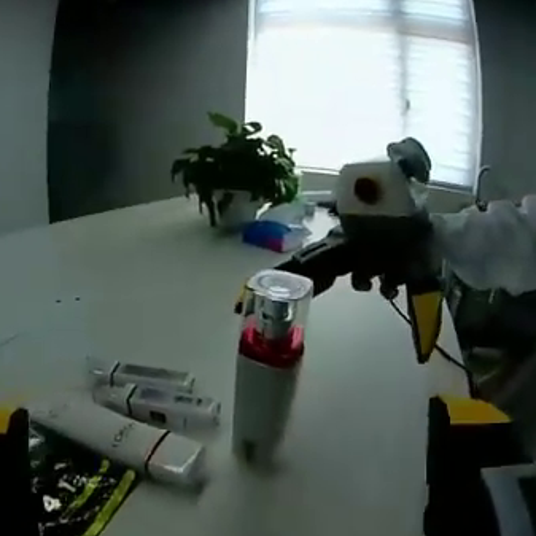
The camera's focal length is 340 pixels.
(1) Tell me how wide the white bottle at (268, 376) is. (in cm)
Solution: 4.1 cm
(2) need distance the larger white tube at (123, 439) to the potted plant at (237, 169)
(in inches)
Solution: 33.4 in
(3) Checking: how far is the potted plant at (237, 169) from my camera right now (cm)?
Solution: 97.6 cm
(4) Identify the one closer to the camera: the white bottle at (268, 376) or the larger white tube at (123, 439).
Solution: the white bottle
